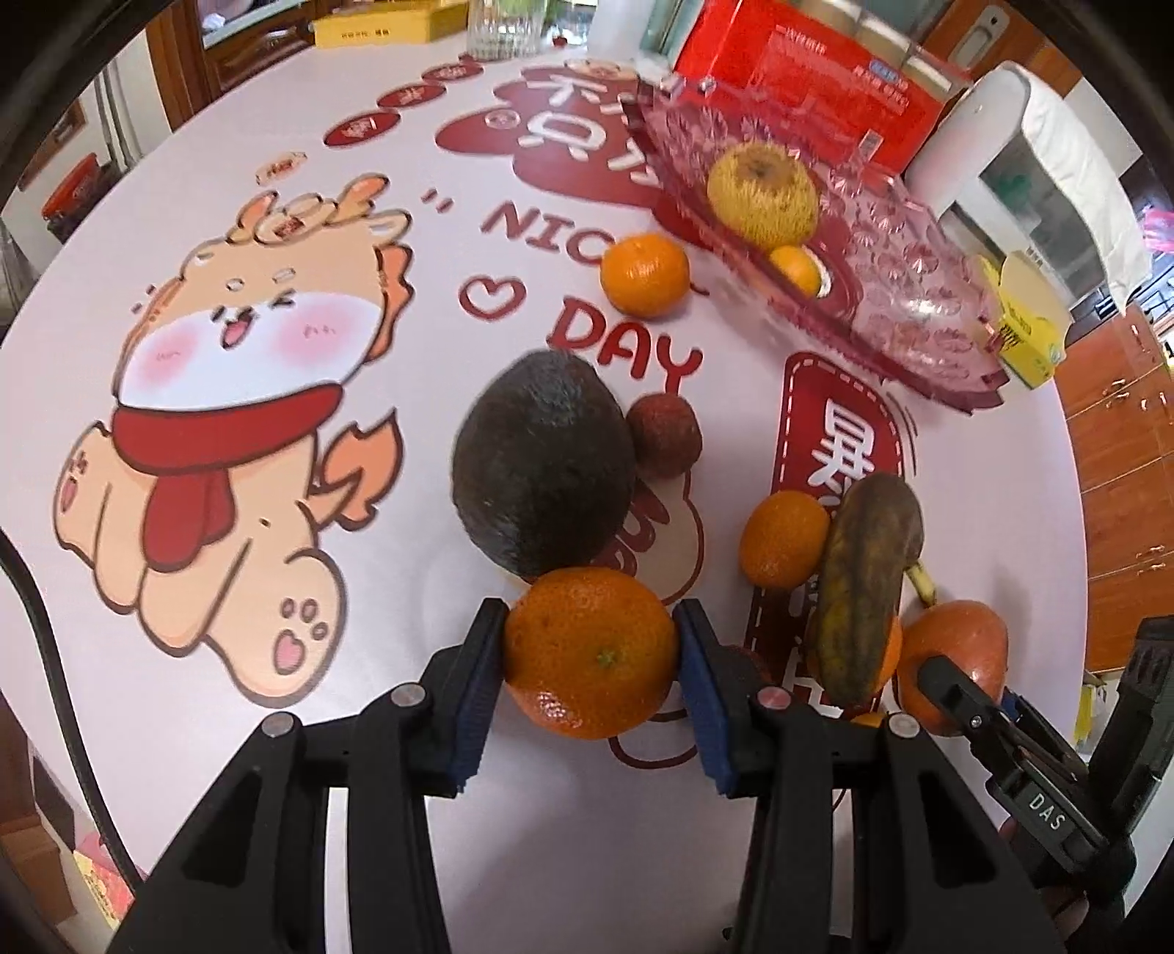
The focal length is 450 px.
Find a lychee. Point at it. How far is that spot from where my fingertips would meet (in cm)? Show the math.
Where the fingertips would meet: at (583, 615), depth ≈ 13.1 cm
Lychee: at (665, 436), depth ≈ 15.8 cm
Forward = object depth − fingertip depth = 15.8 − 13.1 = 2.7 cm
Right of the fingertips ≈ 2.9 cm
Down from the fingertips ≈ -5.7 cm
Straight-line distance = √(forward² + right² + down²) = √(2.7² + 2.9² + (-5.7)²) = 6.9 cm
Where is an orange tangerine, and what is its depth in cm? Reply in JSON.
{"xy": [588, 653], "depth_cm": 9.6}
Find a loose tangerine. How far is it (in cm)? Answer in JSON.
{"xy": [644, 274], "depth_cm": 17.6}
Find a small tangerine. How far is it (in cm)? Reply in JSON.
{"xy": [797, 266], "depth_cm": 20.2}
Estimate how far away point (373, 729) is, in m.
0.062
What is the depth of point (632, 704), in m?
0.097
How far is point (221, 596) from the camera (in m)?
0.130
